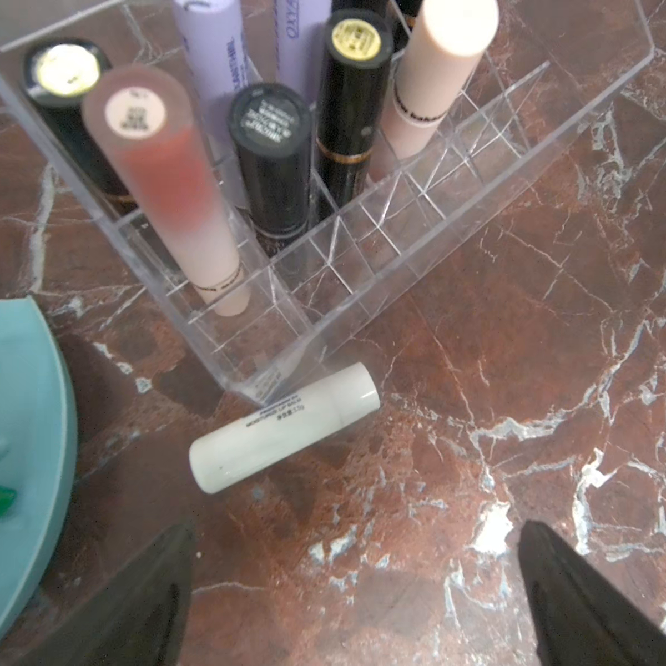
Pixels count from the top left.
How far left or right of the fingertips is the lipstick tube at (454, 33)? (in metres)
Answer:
Right 0.02 metres
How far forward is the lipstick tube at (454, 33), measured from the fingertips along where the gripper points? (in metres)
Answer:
0.04 metres
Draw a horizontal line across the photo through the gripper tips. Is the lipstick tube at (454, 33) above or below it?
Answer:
Above
